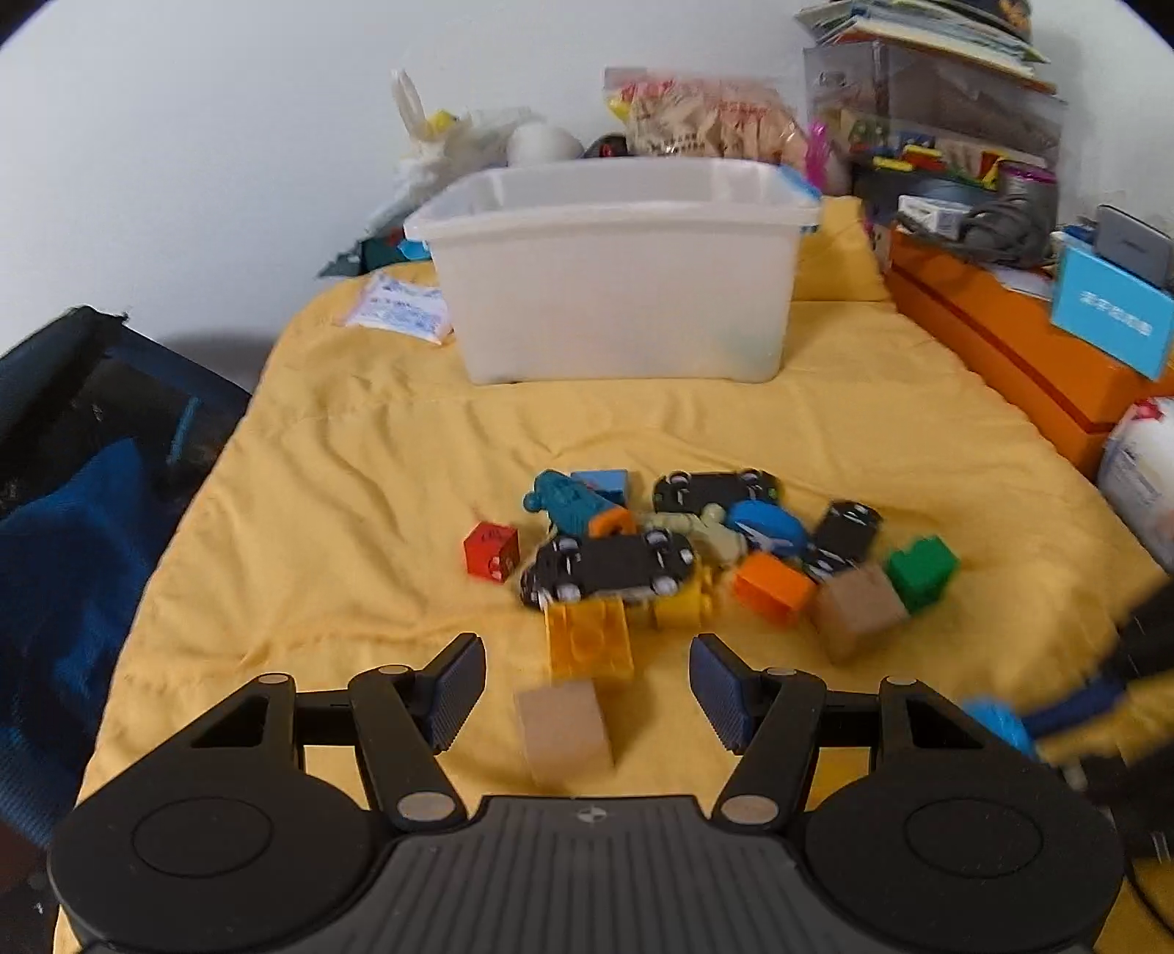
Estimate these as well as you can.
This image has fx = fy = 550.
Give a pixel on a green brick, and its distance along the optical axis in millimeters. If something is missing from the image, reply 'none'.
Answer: <921, 573>, 207 millimeters
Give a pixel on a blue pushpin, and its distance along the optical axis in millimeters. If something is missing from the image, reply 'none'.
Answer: none
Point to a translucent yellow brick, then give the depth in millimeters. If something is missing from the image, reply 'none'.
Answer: <588, 632>, 211 millimeters
